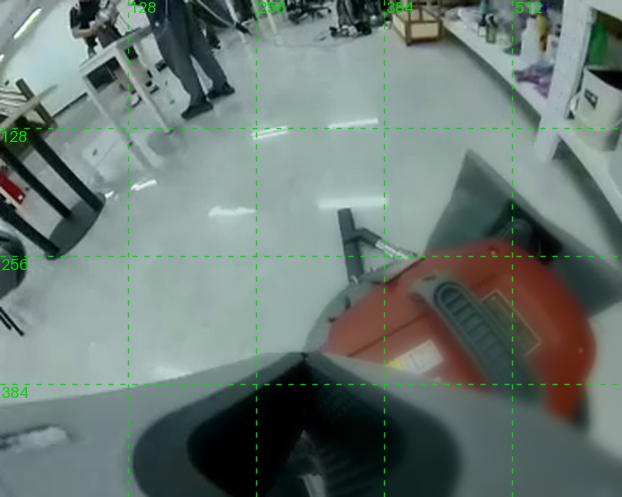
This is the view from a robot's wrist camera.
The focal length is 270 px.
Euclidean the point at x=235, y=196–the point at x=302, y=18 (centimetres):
389.2
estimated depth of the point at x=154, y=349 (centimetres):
75.6
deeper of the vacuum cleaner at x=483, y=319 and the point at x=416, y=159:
point at x=416, y=159
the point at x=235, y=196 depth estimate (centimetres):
106.8
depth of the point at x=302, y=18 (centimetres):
317.3
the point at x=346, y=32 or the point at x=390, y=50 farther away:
point at x=346, y=32
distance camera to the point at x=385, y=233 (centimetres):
77.4
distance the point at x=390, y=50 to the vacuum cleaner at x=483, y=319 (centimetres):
216.7
